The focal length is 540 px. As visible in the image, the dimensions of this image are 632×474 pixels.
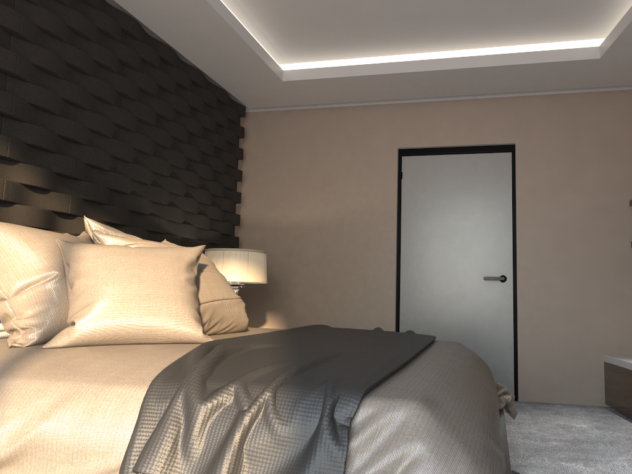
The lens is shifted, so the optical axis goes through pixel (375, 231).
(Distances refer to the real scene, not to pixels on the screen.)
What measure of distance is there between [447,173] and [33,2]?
10.2 feet

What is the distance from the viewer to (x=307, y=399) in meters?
1.25

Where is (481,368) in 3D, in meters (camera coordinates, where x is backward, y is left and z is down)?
(-2.24, -0.43, 0.56)

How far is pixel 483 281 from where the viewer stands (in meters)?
4.51

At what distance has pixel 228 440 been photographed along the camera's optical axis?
47.6 inches

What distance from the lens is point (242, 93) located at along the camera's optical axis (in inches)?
183

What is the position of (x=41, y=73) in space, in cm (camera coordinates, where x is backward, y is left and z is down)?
(-273, 168, -79)

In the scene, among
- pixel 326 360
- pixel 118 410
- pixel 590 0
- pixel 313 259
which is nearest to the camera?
pixel 118 410

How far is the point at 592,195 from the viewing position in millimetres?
4347

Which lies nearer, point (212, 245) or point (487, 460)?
point (487, 460)

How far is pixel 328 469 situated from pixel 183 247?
1.24 meters

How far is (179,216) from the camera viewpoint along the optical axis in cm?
387

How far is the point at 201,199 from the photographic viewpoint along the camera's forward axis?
419 centimetres

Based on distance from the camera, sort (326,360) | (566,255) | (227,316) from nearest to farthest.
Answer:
1. (326,360)
2. (227,316)
3. (566,255)

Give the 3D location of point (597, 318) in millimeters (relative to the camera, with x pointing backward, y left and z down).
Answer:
(-4230, -1724, 674)

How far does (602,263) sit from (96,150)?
11.9ft

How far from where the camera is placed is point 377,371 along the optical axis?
143 centimetres

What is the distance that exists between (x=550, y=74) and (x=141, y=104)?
115 inches

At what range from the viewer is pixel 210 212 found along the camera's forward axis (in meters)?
4.34

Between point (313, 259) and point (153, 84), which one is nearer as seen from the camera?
point (153, 84)

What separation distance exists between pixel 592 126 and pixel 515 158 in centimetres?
65

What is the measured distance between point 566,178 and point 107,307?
144 inches

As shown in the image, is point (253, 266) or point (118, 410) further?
point (253, 266)
